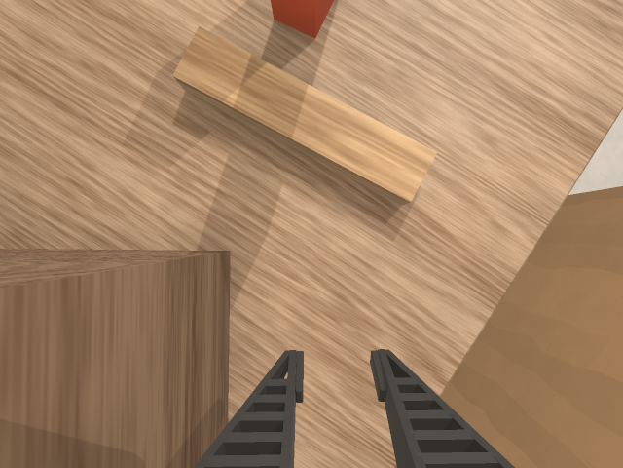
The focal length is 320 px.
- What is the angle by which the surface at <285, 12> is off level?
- Around 90°
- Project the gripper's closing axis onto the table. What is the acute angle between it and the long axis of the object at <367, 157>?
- Around 28°
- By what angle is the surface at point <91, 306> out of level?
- Around 90°
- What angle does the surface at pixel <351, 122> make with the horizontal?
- Around 0°
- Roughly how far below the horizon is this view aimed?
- Around 89°
